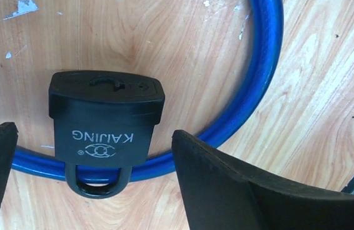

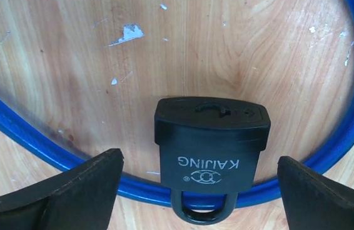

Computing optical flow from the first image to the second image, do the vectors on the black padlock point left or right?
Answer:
right
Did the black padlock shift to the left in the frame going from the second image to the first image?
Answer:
yes
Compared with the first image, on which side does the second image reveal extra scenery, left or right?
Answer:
left
